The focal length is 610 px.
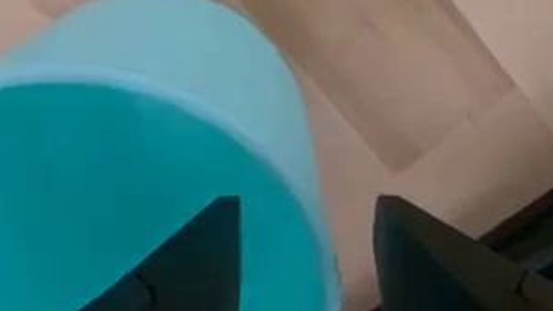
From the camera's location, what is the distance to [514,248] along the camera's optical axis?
0.573 feet

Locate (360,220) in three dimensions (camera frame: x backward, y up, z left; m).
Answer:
(-0.176, -0.018, -0.024)

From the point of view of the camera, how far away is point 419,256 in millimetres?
87

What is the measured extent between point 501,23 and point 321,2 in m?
0.047

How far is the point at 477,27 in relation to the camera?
0.504 ft

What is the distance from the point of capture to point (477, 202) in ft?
0.571

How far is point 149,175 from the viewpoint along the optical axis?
0.167 m

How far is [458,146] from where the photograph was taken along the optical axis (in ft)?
0.547

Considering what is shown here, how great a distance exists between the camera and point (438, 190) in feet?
0.565

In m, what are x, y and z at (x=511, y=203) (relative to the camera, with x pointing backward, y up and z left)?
(-0.175, -0.014, -0.067)

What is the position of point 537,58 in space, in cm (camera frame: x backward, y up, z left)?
(-15.7, 2.5, -6.8)

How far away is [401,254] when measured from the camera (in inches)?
3.70

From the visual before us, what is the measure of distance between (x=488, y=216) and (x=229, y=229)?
10.9 cm

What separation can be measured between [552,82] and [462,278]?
0.104 meters

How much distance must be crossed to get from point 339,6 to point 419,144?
44 mm

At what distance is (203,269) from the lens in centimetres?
7.7

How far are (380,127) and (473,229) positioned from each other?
0.143ft

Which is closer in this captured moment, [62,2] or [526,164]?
[62,2]
